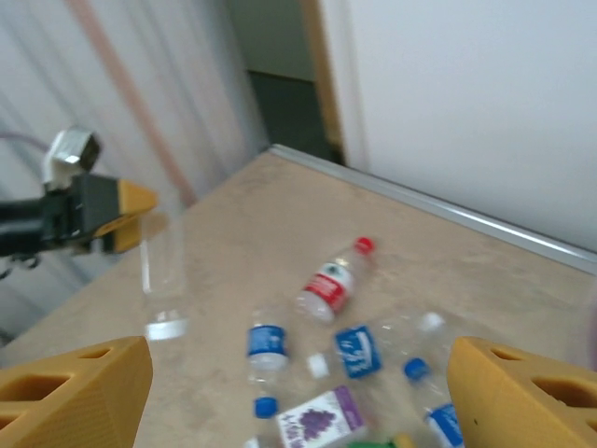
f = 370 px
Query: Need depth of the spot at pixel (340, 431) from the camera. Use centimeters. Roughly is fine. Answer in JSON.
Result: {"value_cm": 42}
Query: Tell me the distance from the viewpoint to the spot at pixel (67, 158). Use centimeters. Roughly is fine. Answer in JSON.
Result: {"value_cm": 37}
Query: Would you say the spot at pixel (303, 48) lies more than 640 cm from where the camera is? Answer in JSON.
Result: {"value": false}
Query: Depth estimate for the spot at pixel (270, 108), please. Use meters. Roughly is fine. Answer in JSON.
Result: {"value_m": 2.95}
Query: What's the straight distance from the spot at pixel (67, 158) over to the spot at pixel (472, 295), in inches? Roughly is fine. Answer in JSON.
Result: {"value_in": 22}
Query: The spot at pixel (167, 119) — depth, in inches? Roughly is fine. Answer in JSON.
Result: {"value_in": 33}
